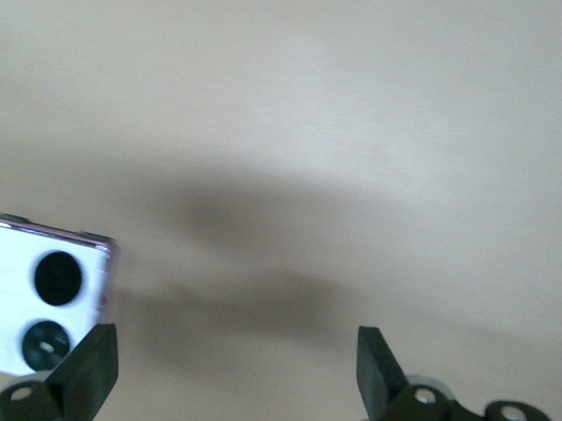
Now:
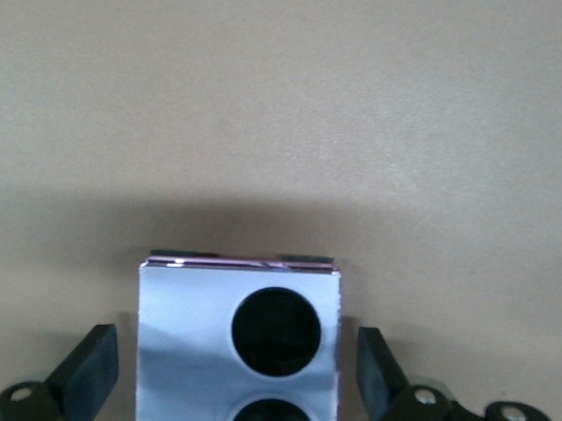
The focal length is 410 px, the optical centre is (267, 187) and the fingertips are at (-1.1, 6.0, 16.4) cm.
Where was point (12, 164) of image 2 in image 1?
out of view
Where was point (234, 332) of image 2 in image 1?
[33, 275]
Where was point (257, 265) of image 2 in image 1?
[58, 234]
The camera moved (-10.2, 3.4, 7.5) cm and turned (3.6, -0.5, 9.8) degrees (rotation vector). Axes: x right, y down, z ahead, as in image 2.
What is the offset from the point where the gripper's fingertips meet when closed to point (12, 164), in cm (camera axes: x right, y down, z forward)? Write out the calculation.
Same point in image 1: out of view, so can't triangulate
Depth ~ 17.2 cm
Right of the camera = (x - centre x) * depth / focal length = (12 - 267) * 17.2 / 410 = -10.7 cm
Down from the camera = (y - centre y) * depth / focal length = (164 - 187) * 17.2 / 410 = -1.0 cm
From the fingertips = (right, down, depth) - fingertips = (-10.7, -1.0, 17.2) - (-1.1, 6.0, 16.4) = (-9.6, -7.0, 0.8) cm
If I closed now, would that point be between the fingertips? no
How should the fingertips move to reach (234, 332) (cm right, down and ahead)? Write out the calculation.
Same point in image 1: (33, 275)
Lens distortion: small
With the camera's turn undone = (33, 275) rotated by (-3.6, 0.5, -9.8) degrees = (54, 341)
Shift in x = 54 - 234 = -180 px
Pixels from centre = 54 - 267 = -213 px
Depth = (focal length * move right - pixels from centre * move ahead) / shift = (410 * (-10.2) - (-213) * 7.5) / (-180) = (-4182 - (-1597.5)) / (-180) = -2584.5 / (-180) = 14.4 cm
Right of the camera = (x - centre x) * depth / focal length = (234 - 267) * 14.4 / 410 = -1.2 cm
Down from the camera = (y - centre y) * depth / focal length = (332 - 187) * 14.4 / 410 = 5.1 cm
From the fingertips = (right, down, depth) - fingertips = (-1.2, 5.1, 14.4) - (-1.1, 6.0, 16.4) = (-0.1, -0.9, -2.0) cm
If I closed now, would that point be between the fingertips? maybe
